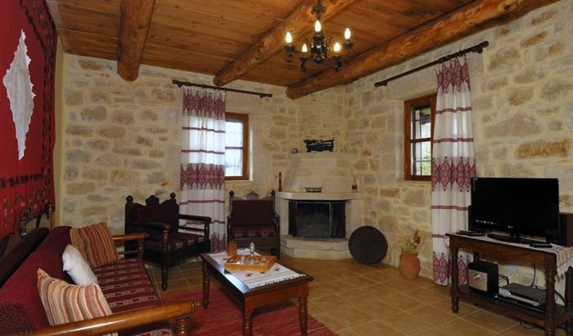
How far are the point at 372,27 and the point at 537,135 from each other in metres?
1.85

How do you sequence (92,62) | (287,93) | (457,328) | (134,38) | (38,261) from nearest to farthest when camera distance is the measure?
(38,261), (457,328), (134,38), (92,62), (287,93)

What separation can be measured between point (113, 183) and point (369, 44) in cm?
366

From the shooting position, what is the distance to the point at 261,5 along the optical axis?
2840 millimetres

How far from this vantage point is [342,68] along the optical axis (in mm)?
4238

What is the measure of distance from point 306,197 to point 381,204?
1081 millimetres

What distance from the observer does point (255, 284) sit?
7.23 ft

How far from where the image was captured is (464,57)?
333cm

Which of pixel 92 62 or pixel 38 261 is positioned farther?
pixel 92 62

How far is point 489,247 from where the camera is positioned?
2.69 meters

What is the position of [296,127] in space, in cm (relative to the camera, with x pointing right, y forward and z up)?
(18, 546, 70)

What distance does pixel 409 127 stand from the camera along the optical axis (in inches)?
169

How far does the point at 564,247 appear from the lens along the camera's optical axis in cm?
244

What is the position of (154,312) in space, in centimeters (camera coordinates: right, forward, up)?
(-60, 143, -66)

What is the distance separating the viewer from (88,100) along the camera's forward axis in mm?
3982

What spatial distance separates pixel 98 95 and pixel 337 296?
3780mm

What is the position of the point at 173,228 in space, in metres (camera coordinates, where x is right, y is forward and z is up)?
(-1.46, 4.08, -0.78)

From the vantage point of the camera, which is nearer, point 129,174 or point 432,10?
point 432,10

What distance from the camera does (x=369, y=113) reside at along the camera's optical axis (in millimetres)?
4738

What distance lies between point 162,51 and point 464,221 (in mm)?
3997

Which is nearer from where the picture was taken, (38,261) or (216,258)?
(38,261)

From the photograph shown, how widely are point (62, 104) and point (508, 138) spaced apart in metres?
4.93

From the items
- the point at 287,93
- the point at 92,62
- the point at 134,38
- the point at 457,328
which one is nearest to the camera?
the point at 457,328
